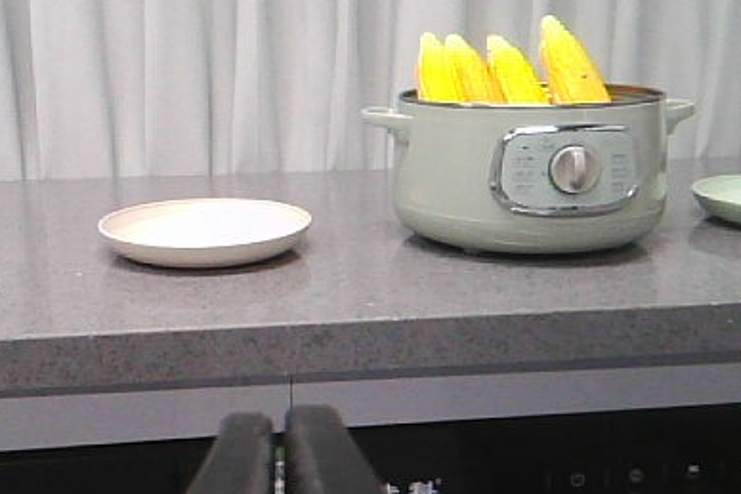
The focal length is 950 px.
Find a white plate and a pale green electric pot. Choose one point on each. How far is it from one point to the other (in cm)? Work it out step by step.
White plate: pixel (201, 229), depth ≈ 94.8 cm
Pale green electric pot: pixel (518, 180), depth ≈ 78.1 cm
Offset across the image ≈ 27.6 cm
Depth offset = 94.8 - 78.1 = 16.7 cm
Distance = √(offset across the image² + depth offset²) = √(27.6² + 16.7²) = 32.3 cm
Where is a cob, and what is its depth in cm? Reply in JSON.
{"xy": [573, 81], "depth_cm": 89.1}
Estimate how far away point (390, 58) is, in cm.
129.2
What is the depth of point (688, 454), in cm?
72.9
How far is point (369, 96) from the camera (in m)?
1.307
